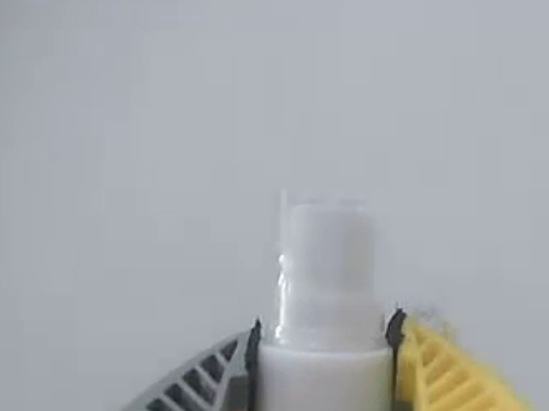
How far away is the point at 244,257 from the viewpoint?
2.983 feet

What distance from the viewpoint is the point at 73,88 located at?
3.929 ft

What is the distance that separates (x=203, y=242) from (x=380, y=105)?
0.319 meters

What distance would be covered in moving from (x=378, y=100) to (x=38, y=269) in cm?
71.5

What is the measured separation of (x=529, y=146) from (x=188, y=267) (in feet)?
1.629

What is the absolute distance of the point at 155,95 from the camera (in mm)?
1049

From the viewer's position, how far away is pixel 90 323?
1.143 meters

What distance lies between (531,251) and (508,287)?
0.040 metres

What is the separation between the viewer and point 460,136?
697 mm

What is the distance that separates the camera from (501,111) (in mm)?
665

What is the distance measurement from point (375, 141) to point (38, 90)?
0.710 metres

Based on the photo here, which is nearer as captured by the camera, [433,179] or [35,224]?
[433,179]

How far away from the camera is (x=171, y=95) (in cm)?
102.1

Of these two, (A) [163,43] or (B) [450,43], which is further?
(A) [163,43]

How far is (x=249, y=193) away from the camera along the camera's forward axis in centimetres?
90.8

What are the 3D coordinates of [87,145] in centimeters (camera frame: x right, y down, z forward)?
(-27.9, -9.1, 116.5)

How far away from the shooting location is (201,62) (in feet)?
3.208

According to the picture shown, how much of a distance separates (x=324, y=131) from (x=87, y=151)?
478mm

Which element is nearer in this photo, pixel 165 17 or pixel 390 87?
pixel 390 87

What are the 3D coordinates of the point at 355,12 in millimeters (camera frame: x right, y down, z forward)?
(86, -205, 795)

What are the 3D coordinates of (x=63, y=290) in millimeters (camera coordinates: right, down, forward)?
(-320, 131, 1197)
